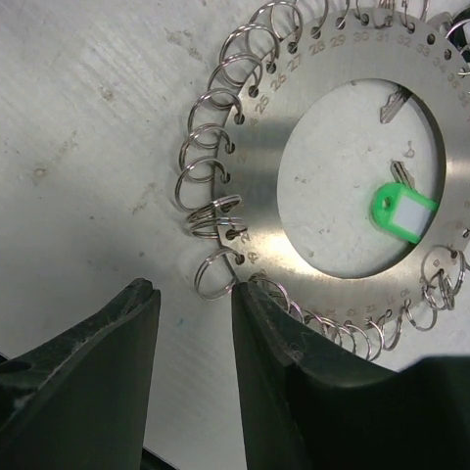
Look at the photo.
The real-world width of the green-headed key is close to 23 millimeters.
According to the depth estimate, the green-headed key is 194 millimeters from the camera.
